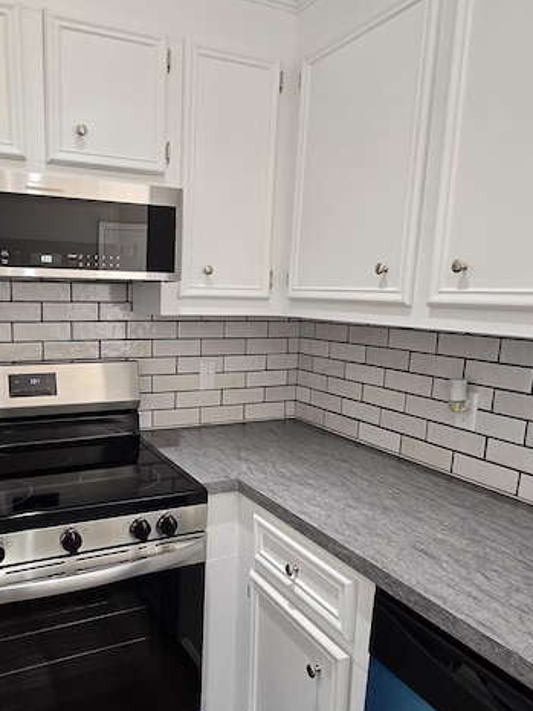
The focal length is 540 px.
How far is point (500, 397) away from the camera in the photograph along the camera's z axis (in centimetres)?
158

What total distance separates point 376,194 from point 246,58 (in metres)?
0.67

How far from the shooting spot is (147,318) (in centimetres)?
195

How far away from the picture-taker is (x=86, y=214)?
144 cm

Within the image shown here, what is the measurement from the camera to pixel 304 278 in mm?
1861

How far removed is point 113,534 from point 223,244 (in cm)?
100

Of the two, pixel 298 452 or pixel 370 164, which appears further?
pixel 298 452

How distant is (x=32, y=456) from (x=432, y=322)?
1254 millimetres

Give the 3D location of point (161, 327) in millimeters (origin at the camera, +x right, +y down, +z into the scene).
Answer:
(-411, -101, 2002)

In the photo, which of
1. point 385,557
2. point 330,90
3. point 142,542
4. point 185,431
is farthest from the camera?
point 185,431

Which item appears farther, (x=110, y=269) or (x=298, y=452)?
(x=298, y=452)

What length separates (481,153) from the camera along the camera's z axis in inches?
50.9

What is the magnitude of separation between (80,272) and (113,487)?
1.98ft

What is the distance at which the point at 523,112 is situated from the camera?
121 cm

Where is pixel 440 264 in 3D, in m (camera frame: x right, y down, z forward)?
(0.40, -0.21, 1.39)

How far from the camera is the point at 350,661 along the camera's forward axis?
1229 millimetres

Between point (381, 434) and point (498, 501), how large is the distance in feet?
1.61

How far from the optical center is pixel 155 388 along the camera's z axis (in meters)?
2.02

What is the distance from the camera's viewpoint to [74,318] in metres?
1.82

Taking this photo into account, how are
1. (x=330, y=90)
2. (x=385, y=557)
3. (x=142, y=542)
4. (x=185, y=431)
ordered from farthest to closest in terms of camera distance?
(x=185, y=431) → (x=330, y=90) → (x=142, y=542) → (x=385, y=557)

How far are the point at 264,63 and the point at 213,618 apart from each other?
5.86 feet

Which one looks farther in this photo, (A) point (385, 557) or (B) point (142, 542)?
(B) point (142, 542)

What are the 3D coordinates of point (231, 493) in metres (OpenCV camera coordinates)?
(-0.12, 0.42, 1.60)
